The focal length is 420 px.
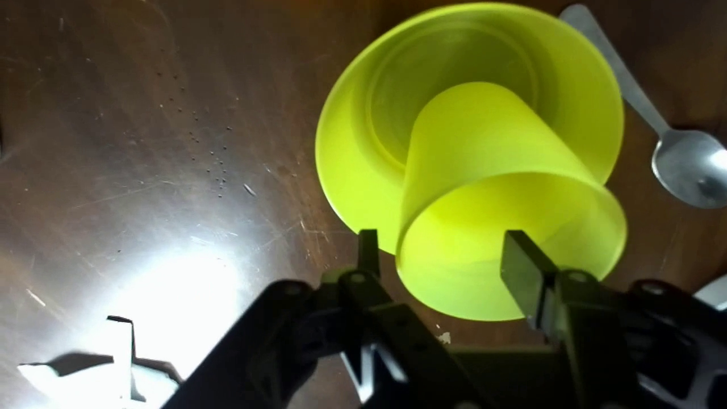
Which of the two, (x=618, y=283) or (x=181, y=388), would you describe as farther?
(x=618, y=283)

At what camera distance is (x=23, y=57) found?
197 millimetres

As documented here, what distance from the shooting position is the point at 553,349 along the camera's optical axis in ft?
0.33

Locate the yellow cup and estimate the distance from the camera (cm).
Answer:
[483,133], 15.4 cm

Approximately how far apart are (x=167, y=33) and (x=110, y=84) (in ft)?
0.14

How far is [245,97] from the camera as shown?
0.21 m

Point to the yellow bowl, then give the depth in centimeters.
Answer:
(355, 153), 20.3 centimeters

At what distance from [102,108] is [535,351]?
226 mm

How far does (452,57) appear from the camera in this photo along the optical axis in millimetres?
188

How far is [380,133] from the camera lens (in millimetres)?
216

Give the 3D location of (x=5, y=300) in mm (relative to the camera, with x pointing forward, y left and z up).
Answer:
(324, 280, -73)

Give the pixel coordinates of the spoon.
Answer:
[690,165]

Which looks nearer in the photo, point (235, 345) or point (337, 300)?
point (235, 345)

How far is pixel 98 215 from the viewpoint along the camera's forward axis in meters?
0.26

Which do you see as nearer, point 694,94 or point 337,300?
point 337,300

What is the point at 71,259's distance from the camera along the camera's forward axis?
0.29 meters

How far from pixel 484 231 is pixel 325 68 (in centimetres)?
10.9

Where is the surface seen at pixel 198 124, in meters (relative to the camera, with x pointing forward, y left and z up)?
(0.217, 0.087, 0.043)

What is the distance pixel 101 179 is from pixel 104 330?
0.17 m

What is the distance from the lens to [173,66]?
0.648ft
